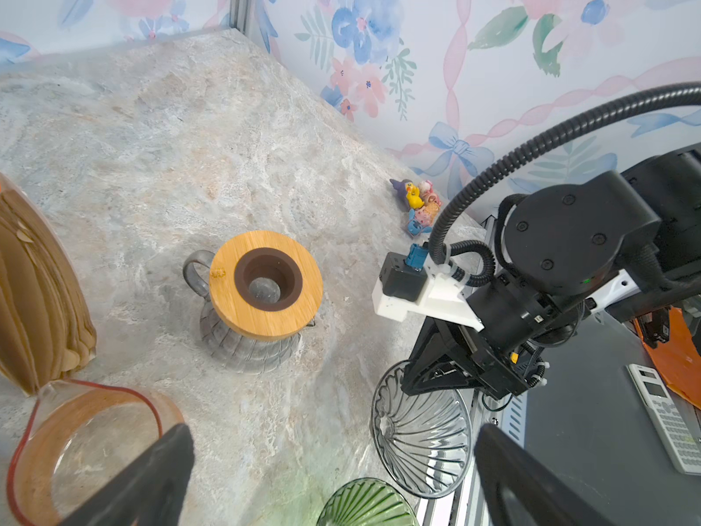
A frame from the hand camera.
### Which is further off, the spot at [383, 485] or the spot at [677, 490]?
the spot at [677, 490]

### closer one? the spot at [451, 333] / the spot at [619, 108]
the spot at [619, 108]

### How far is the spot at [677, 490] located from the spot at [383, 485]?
59.4 cm

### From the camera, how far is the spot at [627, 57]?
47.2 cm

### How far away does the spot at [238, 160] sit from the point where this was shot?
46.5 cm

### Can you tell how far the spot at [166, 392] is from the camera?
27.5 cm

